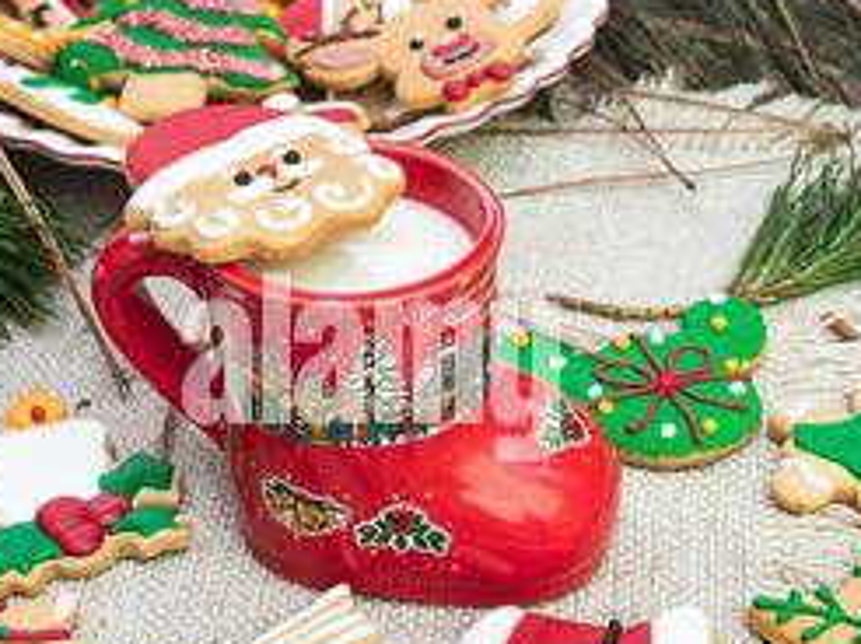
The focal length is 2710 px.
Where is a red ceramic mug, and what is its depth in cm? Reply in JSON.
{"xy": [404, 432], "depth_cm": 70.7}
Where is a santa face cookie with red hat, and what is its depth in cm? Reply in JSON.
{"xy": [253, 183], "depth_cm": 69.5}
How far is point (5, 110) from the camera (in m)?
0.864
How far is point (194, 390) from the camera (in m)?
0.740
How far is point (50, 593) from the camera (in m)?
0.737
